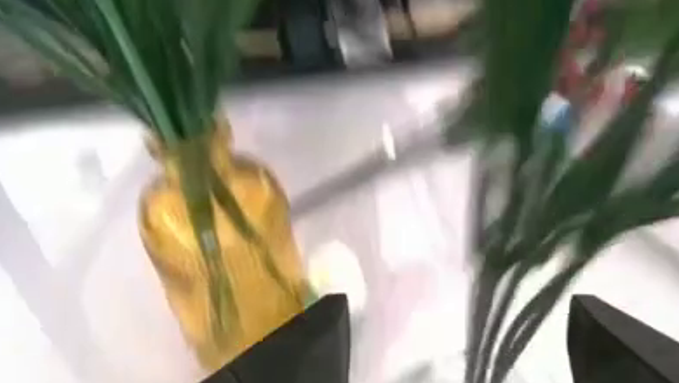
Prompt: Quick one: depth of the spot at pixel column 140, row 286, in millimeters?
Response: 372 mm.

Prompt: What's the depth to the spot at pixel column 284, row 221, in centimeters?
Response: 27.2 cm.

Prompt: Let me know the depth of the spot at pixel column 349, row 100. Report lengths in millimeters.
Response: 565 mm.

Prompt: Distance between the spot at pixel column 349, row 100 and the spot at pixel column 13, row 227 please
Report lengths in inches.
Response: 11.9 in.

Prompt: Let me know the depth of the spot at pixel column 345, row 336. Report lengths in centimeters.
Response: 9.4 cm.

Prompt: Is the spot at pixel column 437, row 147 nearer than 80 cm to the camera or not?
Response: Yep.

